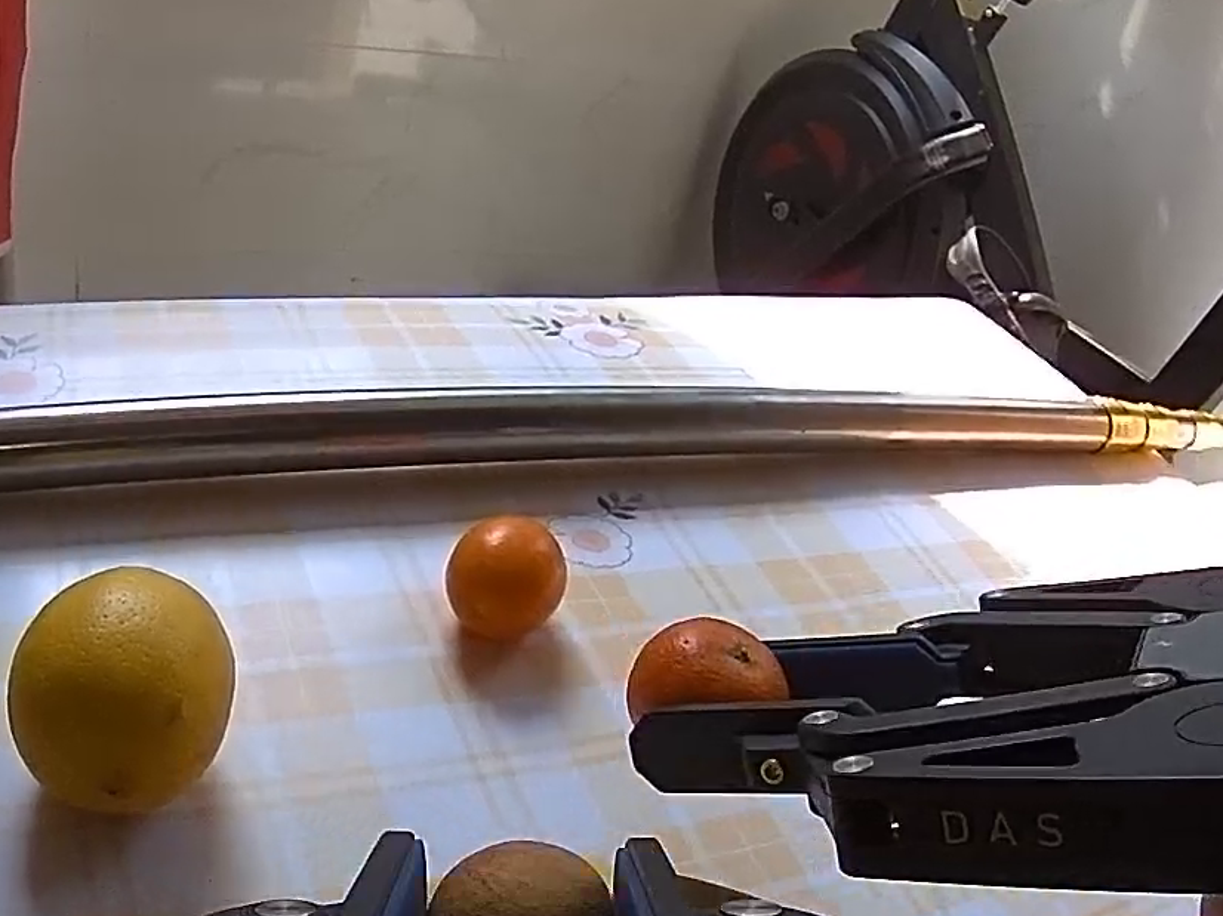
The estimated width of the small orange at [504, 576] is 3.5 cm.
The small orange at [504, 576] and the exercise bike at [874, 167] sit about 112.5 cm from each other.
